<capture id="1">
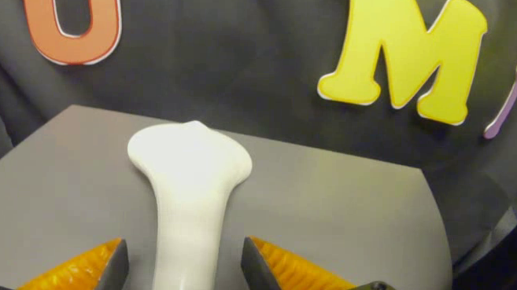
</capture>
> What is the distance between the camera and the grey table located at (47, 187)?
~148mm
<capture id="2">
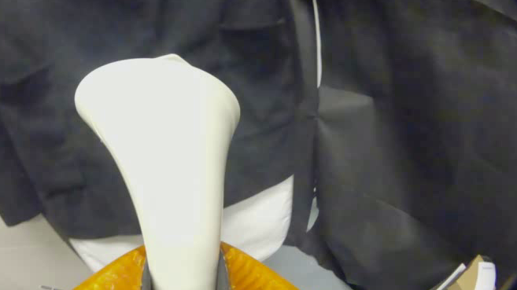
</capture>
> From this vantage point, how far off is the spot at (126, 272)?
~92mm
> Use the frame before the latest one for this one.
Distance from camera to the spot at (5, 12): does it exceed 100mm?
yes
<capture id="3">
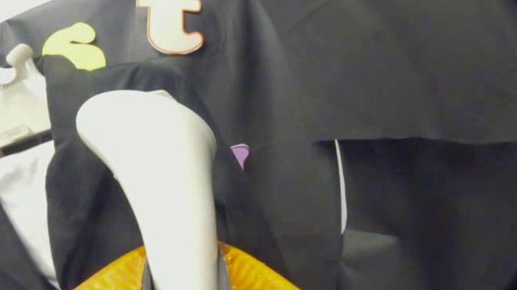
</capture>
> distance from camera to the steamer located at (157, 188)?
~110mm
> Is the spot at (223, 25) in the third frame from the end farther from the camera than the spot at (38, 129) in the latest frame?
yes
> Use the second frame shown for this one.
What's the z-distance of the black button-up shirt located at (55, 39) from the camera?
~159mm
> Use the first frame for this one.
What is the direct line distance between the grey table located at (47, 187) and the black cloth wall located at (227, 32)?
~362mm
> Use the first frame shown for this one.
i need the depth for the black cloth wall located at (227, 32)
~375mm
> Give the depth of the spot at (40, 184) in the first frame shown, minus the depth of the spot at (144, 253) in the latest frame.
35mm
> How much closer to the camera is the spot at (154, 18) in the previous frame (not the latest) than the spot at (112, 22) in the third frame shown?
393mm
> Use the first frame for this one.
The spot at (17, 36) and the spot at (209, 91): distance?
~479mm
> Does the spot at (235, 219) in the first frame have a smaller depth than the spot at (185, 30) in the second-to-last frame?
yes
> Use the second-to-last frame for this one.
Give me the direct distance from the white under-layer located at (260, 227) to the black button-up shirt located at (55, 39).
~351mm
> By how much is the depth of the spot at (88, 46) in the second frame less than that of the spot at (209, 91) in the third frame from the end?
263mm
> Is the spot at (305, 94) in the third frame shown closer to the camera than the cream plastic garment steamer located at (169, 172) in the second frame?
no
